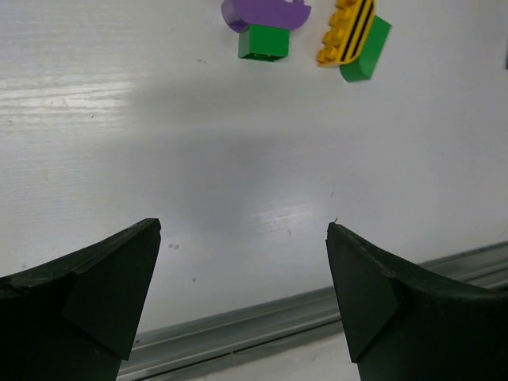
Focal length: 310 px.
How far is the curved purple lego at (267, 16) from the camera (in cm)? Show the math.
Physical span ≈ 6.5 cm
Edges: (223, 16), (308, 16)
Apparent span = 308 − 223 = 85 px
Depth = focal length × physical span / apparent span = 310 × 6.5 / 85 = 23.7 cm
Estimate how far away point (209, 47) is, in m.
0.247
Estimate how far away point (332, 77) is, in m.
0.286
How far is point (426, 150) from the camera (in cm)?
34.3
